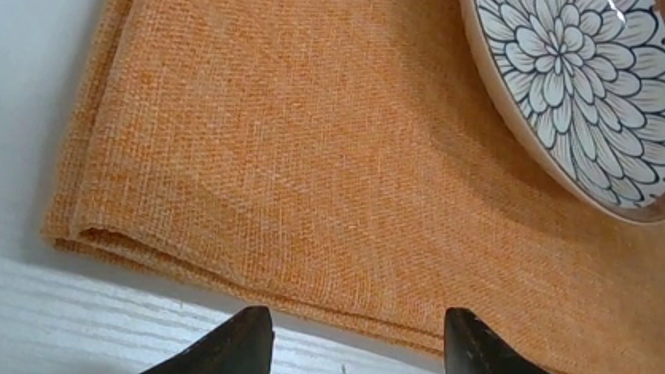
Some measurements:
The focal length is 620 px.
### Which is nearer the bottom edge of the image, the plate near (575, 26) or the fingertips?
the fingertips

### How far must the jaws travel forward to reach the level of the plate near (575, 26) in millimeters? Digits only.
245

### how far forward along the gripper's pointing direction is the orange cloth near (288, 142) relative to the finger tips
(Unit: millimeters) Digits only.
88

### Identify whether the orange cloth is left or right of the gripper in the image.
left

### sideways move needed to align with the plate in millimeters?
113 right

